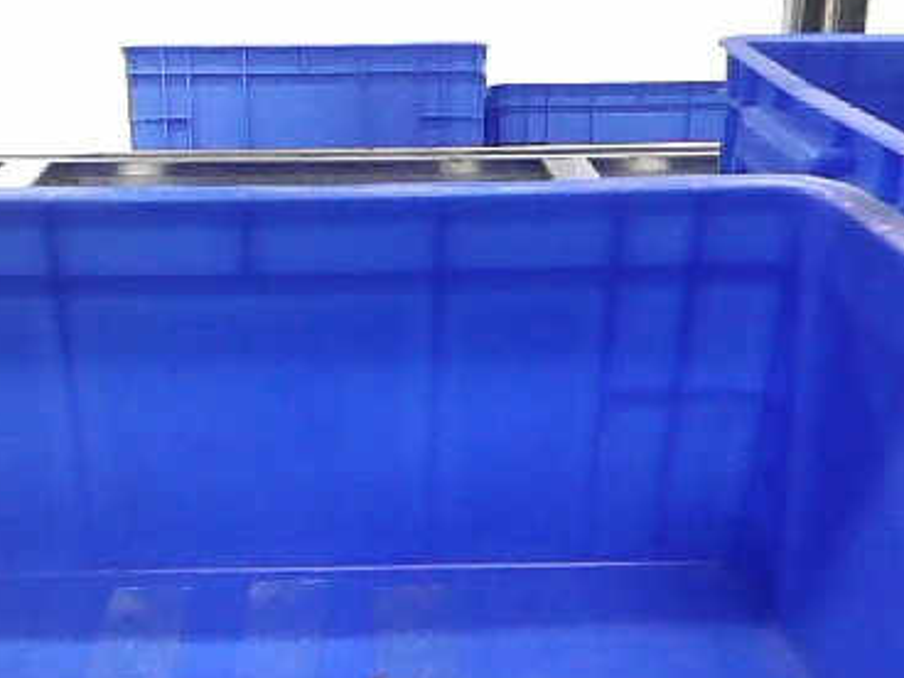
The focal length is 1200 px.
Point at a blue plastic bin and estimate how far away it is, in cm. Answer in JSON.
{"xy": [197, 97], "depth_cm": 125.4}
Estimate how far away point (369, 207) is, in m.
0.413
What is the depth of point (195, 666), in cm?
44.0
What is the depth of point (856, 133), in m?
0.508
